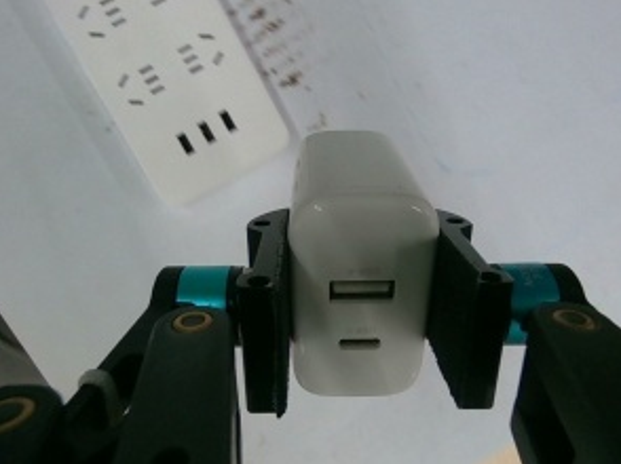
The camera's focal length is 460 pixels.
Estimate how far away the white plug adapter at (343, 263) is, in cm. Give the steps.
Real span ≈ 3.0 cm
Endpoints: (292, 263), (431, 263)
Span in pixels = 431 - 292 = 139 px
Depth = focal length * real span / span in pixels = 460 * 3.0 / 139 = 9.9 cm
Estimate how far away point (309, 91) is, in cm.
30.0
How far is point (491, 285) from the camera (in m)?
0.082
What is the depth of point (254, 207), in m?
0.305
